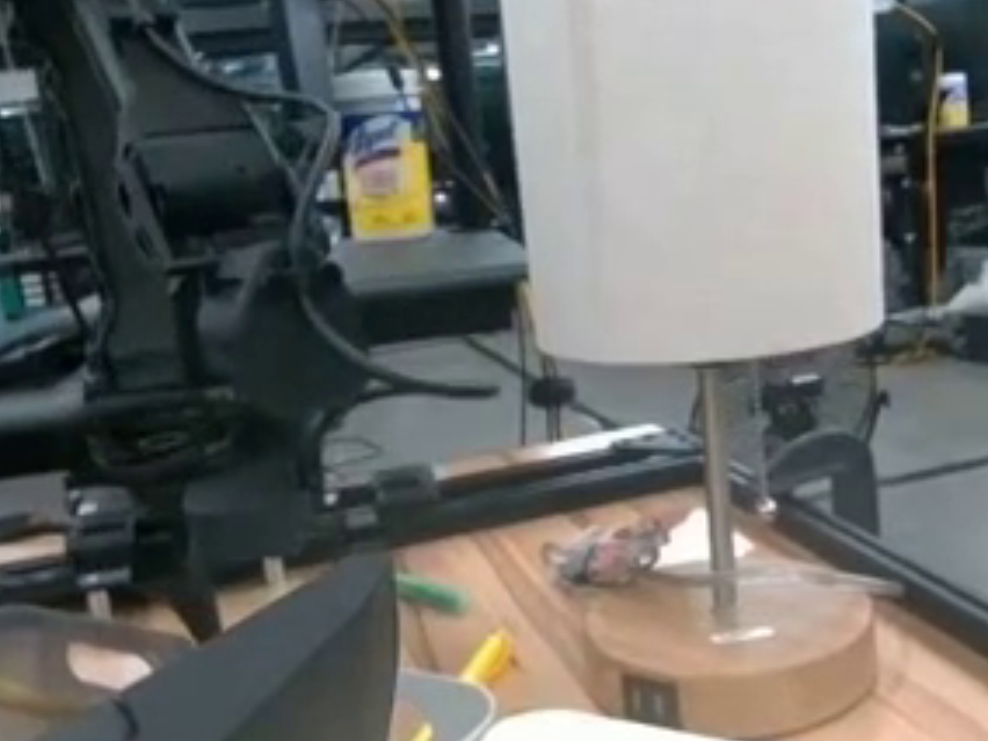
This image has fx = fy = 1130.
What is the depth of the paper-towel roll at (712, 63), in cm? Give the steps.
True span ≈ 13.8 cm
Edge pixels: (509, 75), (871, 54)
Span in pixels = √((871 − 509)² + (75 − 54)²) = 363 px
Distance from the camera = focal length × true span / span in pixels = 1130 × 13.8 / 363 = 43.0 cm
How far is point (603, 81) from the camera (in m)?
0.405
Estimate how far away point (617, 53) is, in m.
0.402
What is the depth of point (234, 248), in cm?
53.3
